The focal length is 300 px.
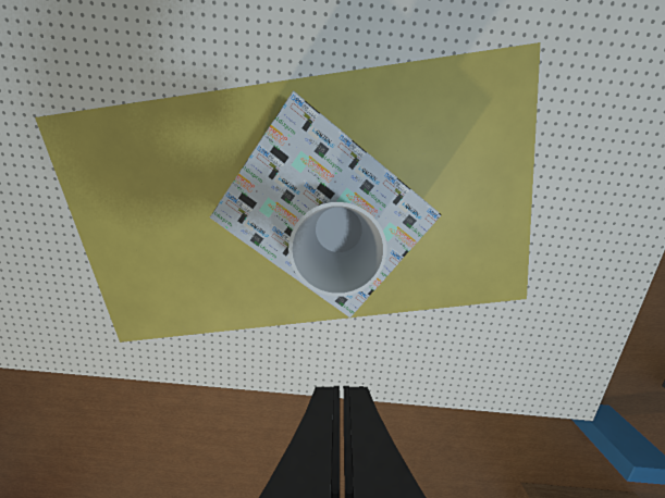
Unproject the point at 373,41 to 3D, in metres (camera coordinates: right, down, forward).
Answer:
(0.051, -0.252, 0.362)

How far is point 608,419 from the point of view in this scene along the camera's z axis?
1.385 m

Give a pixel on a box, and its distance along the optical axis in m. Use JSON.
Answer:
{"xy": [312, 177], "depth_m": 0.315}

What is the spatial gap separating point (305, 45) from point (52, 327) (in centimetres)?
57.5

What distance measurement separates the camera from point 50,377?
1.539 metres

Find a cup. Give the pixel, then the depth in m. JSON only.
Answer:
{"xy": [337, 249], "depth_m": 0.331}

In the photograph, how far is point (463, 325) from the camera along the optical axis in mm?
462

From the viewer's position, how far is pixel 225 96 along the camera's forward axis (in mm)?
384

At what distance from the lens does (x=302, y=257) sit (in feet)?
0.883

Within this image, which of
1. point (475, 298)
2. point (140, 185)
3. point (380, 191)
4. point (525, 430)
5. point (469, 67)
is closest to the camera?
point (380, 191)

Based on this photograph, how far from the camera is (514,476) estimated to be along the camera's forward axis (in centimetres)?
162.8

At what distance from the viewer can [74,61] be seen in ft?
1.244

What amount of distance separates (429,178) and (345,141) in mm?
155

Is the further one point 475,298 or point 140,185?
point 475,298

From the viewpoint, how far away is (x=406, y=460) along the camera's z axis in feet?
5.312

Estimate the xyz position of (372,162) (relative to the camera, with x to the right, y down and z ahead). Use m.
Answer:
(0.042, -0.090, 0.308)

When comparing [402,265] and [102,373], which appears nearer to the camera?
[402,265]

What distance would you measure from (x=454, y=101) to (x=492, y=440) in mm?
1836

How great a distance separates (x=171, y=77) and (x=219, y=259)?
0.243m
